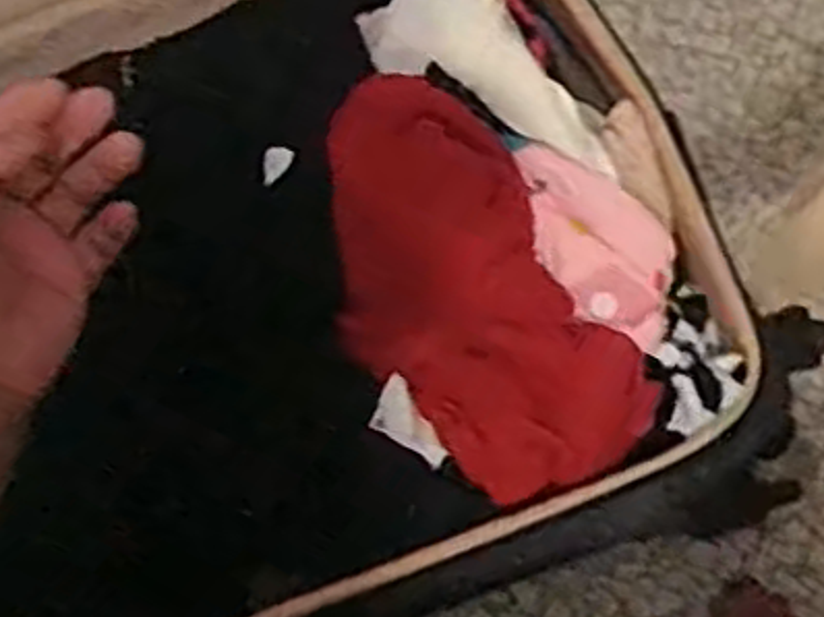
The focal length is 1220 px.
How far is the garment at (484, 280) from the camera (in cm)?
74.0
